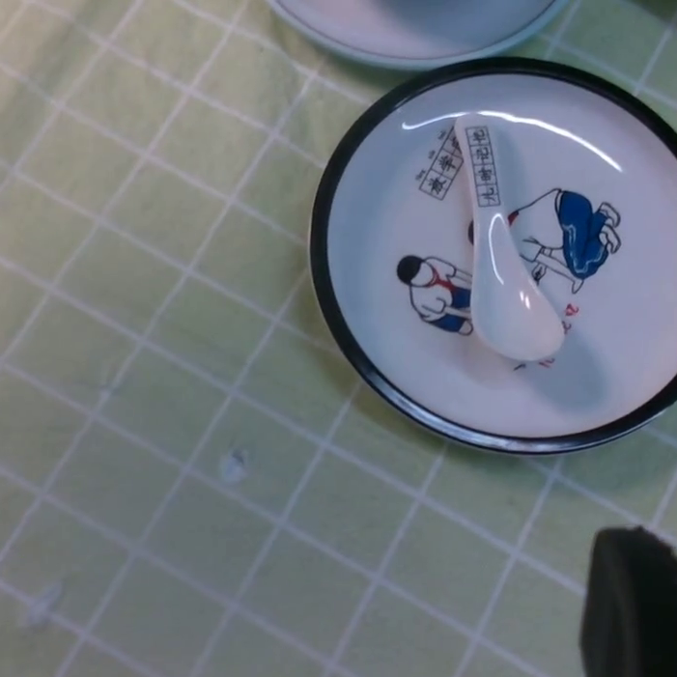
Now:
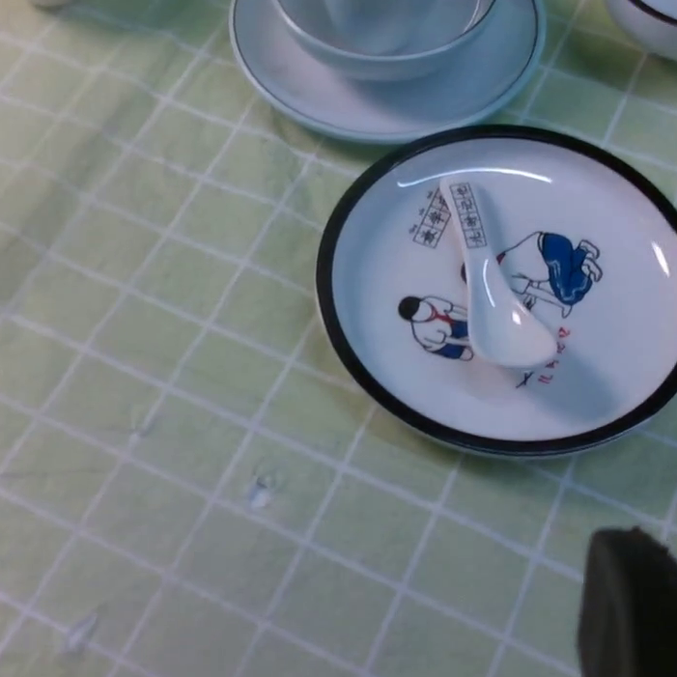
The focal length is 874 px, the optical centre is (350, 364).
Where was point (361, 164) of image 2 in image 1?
[369, 89]
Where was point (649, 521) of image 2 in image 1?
[635, 520]
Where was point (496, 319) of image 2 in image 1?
[503, 298]
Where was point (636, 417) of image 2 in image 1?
[639, 418]
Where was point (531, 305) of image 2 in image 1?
[540, 277]
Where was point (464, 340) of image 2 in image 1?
[464, 311]
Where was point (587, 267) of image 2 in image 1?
[605, 235]
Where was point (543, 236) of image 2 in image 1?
[561, 194]
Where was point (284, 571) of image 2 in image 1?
[257, 551]
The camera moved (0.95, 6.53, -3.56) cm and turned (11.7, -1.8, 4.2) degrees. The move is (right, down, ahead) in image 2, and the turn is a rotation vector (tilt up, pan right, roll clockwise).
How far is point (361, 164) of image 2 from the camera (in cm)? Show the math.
Match in image 1: (369, 89)
Lens distortion: small
Corrected for the turn = (369, 89) rotated by (-11.7, 1.8, -4.2) degrees = (382, 274)
Disparity in y = 274 - 164 = 110 px
Pixels from centre = 274 - 364 = -90 px
Depth = (focal length · move down - pixels from centre · move ahead) / disparity = (874 · 6.53 - (-90) · (-3.56)) / 110 = (5707.22 - 320.4) / 110 = 5386.82 / 110 = 49.0 cm
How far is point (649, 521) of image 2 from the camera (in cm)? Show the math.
Match in image 1: (635, 520)
Lens distortion: small
Corrected for the turn = (635, 520) rotated by (-11.7, 1.8, -4.2) degrees = (702, 692)
Disparity in y = 692 - 521 = 171 px
Pixels from centre = 692 - 364 = 328 px
Depth = (focal length · move down - pixels from centre · move ahead) / disparity = (874 · 6.53 - 328 · (-3.56)) / 171 = (5707.22 - (-1167.68)) / 171 = 6874.9 / 171 = 40.2 cm
